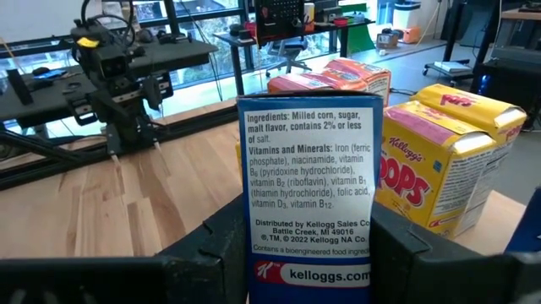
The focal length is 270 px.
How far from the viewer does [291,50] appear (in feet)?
11.576

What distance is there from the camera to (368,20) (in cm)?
303.5

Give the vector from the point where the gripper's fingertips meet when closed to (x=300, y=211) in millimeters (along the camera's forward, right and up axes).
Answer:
(-29, -3, 1)

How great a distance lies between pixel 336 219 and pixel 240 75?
9.634ft

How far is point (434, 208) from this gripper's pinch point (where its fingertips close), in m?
0.134

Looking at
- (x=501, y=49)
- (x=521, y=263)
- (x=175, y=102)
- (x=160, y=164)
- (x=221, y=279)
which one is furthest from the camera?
(x=175, y=102)

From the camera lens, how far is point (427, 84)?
10.300ft

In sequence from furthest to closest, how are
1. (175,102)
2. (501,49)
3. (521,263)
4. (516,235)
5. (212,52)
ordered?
(175,102) > (501,49) > (212,52) > (516,235) > (521,263)

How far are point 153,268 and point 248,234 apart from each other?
0.049m

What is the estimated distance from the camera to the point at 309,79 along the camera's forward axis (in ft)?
0.943

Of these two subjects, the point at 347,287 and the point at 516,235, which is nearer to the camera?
the point at 347,287

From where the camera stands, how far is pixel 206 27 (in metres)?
3.594

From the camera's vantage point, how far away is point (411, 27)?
14.295 ft

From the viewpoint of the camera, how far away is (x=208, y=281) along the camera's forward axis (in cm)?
5.4

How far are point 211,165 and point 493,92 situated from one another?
2.728 meters

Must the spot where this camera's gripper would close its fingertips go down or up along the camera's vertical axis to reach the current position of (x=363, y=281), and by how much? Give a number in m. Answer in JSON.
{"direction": "down", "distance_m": 0.018}

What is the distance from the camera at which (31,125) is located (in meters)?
0.899

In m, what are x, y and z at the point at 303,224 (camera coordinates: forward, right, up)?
(0.080, 0.008, -0.021)

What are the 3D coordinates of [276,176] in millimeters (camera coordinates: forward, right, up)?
(80, 0, -7)

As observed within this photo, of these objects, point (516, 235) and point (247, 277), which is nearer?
point (247, 277)

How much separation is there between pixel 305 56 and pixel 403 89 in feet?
4.898

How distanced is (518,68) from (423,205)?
2782mm

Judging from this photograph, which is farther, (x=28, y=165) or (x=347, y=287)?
(x=28, y=165)

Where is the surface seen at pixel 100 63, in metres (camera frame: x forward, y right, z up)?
(0.478, -0.310, 0.156)

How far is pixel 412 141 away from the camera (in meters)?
0.198

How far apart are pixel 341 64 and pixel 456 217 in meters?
0.204

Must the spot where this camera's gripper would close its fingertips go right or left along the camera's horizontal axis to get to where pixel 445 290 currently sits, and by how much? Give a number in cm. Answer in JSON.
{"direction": "right", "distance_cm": 1.9}
